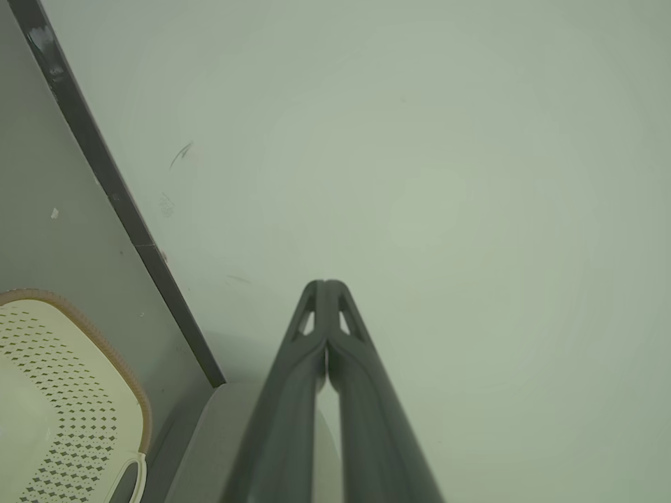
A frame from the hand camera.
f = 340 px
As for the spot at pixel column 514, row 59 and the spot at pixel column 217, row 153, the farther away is the spot at pixel column 217, row 153.
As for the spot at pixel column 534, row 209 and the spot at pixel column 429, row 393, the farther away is the spot at pixel column 429, row 393.
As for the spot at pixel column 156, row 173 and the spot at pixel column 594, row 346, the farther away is the spot at pixel column 594, row 346.
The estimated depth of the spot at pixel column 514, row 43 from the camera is 39.9 cm.
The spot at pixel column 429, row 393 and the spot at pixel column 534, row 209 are 49.2 cm apart.
